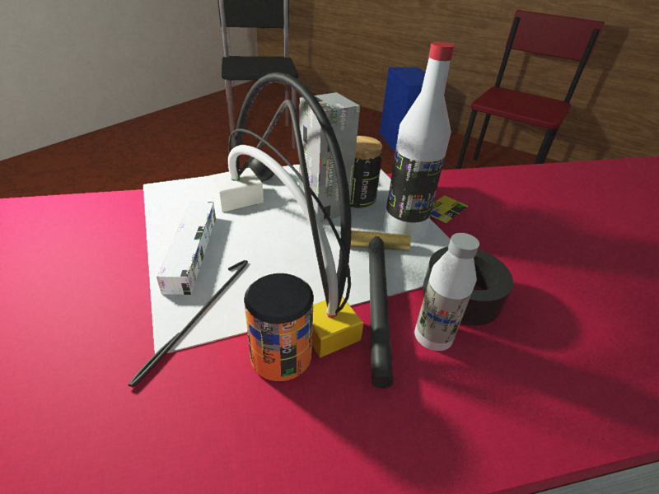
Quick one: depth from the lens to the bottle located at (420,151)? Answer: 23.1 inches
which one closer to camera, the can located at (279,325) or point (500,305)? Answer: the can located at (279,325)
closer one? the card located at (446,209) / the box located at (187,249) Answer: the box
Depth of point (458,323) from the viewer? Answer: 19.3 inches
